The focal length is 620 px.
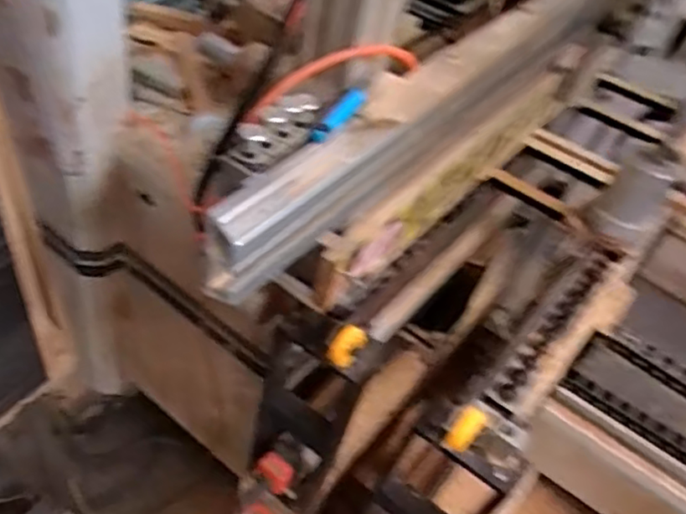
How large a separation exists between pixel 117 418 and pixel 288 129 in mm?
1424

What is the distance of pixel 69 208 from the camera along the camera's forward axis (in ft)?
4.002

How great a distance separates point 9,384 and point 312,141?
0.662 meters

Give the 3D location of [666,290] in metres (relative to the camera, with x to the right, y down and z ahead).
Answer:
(1.174, 0.135, 2.507)

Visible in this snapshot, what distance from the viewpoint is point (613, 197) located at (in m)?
0.925

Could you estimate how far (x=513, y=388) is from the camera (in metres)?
0.834

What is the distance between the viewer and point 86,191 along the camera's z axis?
1.192 m

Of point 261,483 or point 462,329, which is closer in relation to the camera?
point 261,483

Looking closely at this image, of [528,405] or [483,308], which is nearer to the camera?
[528,405]

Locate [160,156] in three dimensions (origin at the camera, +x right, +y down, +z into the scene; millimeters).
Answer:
(-345, -190, 1141)

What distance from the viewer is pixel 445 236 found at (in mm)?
933

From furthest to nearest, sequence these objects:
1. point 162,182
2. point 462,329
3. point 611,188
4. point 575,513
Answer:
point 575,513
point 462,329
point 162,182
point 611,188

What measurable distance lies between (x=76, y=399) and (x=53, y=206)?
727 mm

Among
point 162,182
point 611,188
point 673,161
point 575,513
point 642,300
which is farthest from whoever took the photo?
point 642,300

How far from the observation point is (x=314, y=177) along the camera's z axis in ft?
1.659

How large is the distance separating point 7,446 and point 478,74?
1.528m

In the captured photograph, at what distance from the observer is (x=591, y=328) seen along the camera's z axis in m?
0.995

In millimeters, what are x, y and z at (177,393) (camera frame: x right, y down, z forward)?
(-480, 397, 1712)

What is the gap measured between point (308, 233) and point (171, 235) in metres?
0.774

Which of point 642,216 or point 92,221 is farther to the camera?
point 92,221

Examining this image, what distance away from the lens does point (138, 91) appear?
1212 mm

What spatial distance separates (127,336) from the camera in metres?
1.576

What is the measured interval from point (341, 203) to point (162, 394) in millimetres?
1333
